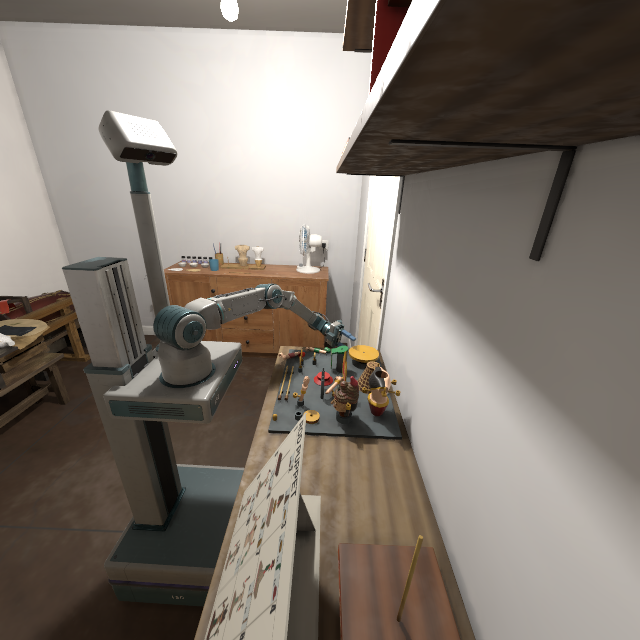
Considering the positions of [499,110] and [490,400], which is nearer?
[499,110]

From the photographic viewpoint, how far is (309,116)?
7.723 ft

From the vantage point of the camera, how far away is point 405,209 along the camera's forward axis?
1.112m

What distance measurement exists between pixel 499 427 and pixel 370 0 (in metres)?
1.004

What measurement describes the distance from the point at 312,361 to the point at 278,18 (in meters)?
2.310

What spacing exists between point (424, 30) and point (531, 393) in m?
0.448

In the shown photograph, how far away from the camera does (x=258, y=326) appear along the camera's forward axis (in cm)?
264.4

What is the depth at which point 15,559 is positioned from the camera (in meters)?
1.256

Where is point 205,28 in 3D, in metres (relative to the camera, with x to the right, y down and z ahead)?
(-0.825, -2.100, 2.153)

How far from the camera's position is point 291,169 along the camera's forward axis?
250.7 centimetres

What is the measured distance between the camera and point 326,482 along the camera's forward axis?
79.1 cm

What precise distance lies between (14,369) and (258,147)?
7.484 ft

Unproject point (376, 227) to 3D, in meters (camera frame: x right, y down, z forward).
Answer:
(0.334, -0.546, 1.764)

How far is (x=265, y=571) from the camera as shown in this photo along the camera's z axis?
43.8cm

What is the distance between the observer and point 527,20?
0.106 meters

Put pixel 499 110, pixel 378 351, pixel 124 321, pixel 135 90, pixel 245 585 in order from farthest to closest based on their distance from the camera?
1. pixel 135 90
2. pixel 378 351
3. pixel 124 321
4. pixel 245 585
5. pixel 499 110

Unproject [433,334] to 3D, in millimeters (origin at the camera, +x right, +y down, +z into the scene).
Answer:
(299, 38, 787)

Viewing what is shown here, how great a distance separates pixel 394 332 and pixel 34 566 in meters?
1.770

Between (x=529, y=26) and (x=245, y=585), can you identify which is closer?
(x=529, y=26)

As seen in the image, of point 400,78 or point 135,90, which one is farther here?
point 135,90

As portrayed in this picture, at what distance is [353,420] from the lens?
990mm

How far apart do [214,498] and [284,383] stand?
607mm

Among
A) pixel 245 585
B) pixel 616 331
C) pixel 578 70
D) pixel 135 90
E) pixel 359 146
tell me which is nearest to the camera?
pixel 578 70
